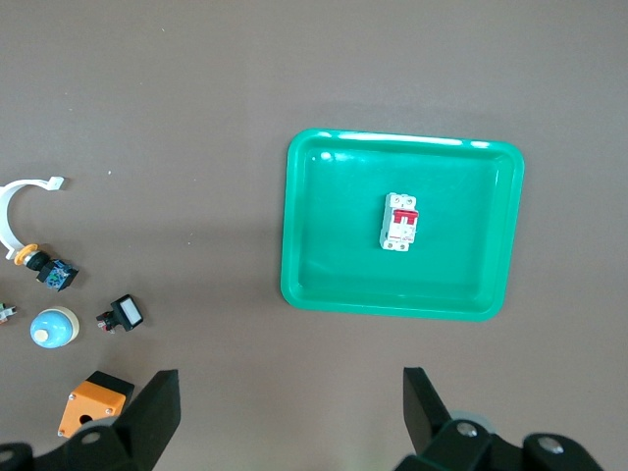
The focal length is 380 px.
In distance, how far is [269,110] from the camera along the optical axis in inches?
21.61

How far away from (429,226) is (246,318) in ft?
1.040

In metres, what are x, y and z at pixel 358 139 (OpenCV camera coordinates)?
(0.059, -0.137, 0.533)

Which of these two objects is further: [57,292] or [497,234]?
[57,292]

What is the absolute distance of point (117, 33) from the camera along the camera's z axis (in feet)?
1.758

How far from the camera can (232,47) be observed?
21.10 inches

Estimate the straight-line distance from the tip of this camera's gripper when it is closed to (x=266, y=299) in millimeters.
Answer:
438

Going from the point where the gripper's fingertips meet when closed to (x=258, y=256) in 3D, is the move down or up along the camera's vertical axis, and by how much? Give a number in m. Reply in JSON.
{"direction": "up", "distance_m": 0.030}

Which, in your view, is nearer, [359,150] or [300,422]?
[359,150]

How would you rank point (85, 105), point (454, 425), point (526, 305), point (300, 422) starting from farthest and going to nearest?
point (300, 422), point (526, 305), point (85, 105), point (454, 425)

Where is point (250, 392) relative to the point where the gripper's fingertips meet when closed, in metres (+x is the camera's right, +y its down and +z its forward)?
(-0.097, 0.195, 0.458)

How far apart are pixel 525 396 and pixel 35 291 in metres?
0.808

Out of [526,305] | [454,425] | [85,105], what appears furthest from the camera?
[526,305]

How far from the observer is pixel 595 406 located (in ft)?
2.010

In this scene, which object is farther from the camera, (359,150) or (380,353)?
(380,353)

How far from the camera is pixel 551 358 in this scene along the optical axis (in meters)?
0.601

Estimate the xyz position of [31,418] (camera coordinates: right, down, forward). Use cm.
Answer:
(-48.3, 30.8, 64.0)

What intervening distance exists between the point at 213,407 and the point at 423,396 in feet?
1.944

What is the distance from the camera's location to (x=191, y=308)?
0.601 m

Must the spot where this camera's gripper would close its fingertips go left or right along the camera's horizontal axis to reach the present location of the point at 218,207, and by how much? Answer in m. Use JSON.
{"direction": "left", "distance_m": 0.137}

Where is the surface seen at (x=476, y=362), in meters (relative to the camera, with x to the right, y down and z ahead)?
(0.256, 0.201, 0.604)

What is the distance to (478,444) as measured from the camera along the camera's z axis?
0.321ft

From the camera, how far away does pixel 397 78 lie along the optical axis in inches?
21.17

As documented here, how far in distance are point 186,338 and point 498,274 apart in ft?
1.619

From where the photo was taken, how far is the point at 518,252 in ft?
1.885

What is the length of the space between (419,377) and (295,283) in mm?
451

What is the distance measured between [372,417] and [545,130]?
0.517m
